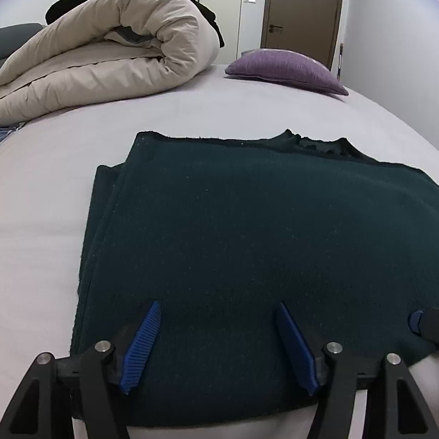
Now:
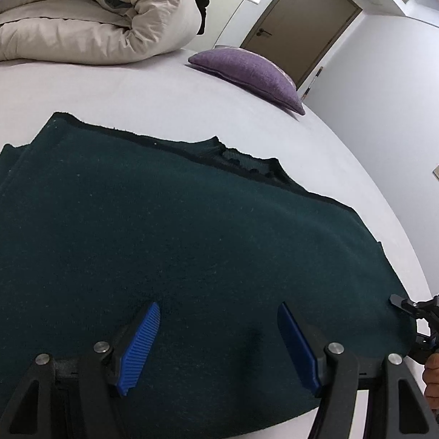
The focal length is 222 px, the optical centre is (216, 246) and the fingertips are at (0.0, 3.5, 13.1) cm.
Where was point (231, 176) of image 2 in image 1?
[315, 159]
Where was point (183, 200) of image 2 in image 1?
[286, 184]
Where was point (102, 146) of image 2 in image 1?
[198, 153]
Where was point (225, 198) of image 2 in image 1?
[319, 177]
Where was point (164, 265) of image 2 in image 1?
[290, 240]
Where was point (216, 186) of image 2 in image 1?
[308, 169]
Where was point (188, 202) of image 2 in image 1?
[293, 185]
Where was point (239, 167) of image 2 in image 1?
[317, 151]
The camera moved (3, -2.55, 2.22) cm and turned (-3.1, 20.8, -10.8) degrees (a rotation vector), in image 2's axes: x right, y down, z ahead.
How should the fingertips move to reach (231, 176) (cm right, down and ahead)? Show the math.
Same point in image 1: (315, 159)
Lens distortion: too large to triangulate
Depth: about 22.3 cm
Right of the camera: about 1.6 cm
Down from the camera: about -7.3 cm
Offset = (right, down, depth) - fingertips = (1.6, -7.3, 22.3) - (0.0, 3.5, 13.1) = (1.6, -10.8, 9.2) cm
Between the fingers? no
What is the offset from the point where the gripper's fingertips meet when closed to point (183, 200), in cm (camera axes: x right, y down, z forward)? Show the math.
Same point in image 1: (286, 184)
Lens distortion: too large to triangulate
Depth: about 16.6 cm
Right of the camera = (x - centre x) * depth / focal length = (183 - 216) * 16.6 / 222 = -2.5 cm
Down from the camera = (y - centre y) * depth / focal length = (200 - 246) * 16.6 / 222 = -3.4 cm
Offset = (right, down, depth) - fingertips = (-2.5, -3.4, 16.6) - (0.0, 3.5, 13.1) = (-2.5, -6.9, 3.5) cm
Between the fingers? no
